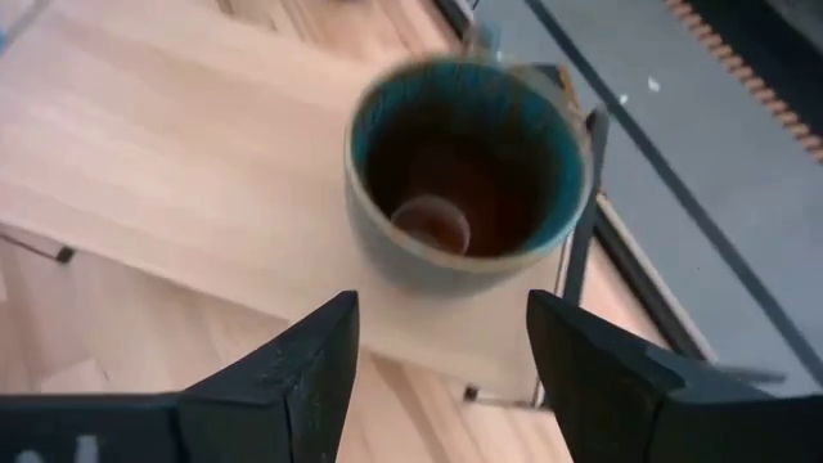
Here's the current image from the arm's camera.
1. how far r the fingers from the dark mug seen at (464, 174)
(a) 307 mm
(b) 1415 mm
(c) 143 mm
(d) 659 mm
c
